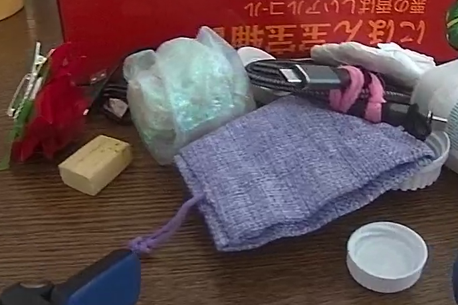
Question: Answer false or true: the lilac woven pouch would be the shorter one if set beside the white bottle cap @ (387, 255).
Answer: false

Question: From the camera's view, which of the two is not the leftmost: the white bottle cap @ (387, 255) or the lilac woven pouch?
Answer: the white bottle cap

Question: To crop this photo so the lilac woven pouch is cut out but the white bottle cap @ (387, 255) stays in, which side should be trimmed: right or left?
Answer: left

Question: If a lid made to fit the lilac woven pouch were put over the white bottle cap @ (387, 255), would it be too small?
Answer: no

